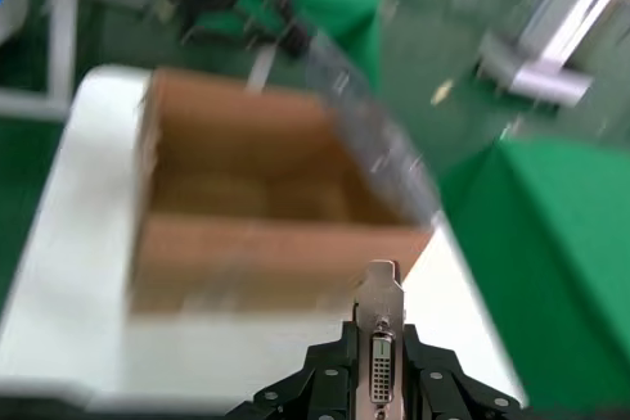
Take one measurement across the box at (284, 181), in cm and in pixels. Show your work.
Physical size: about 28.3 cm
Opposite edges: (278, 312), (289, 90)
Apparent size = sqrt((289 - 278)^2 + (312 - 90)^2) = 222 px
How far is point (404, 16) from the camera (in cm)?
358.8
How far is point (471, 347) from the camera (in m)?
0.673
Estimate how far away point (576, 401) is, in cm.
89.8
